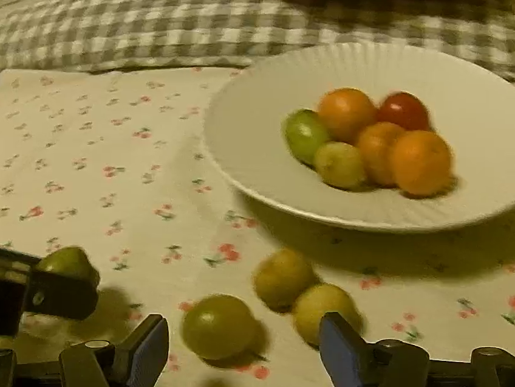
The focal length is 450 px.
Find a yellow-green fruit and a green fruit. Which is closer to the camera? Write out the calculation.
Yellow-green fruit: at (283, 275), depth ≈ 20.2 cm
Green fruit: at (304, 132), depth ≈ 26.0 cm
Comparison: 20.2 < 26.0
Closer to the camera: yellow-green fruit
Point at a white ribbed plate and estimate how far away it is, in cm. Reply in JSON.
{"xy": [496, 135], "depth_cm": 25.2}
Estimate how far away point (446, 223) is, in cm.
17.9
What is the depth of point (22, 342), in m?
0.210
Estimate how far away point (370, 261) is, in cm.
22.0
